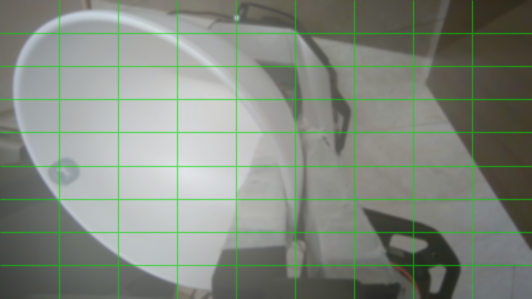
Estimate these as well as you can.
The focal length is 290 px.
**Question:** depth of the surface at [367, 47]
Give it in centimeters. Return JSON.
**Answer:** {"answer_cm": 95.1}

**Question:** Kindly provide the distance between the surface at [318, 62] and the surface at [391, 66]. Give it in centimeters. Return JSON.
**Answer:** {"answer_cm": 32.5}

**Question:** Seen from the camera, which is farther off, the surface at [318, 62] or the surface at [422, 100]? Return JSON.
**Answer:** {"answer": "surface at [422, 100]"}

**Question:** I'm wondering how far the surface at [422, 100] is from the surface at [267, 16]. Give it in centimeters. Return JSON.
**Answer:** {"answer_cm": 59.4}

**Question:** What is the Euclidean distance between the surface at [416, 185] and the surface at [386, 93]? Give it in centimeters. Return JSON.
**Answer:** {"answer_cm": 40.3}

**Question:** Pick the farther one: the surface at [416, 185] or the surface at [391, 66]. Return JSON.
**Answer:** {"answer": "surface at [416, 185]"}

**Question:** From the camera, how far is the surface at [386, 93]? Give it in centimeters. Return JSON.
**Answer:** {"answer_cm": 100.3}

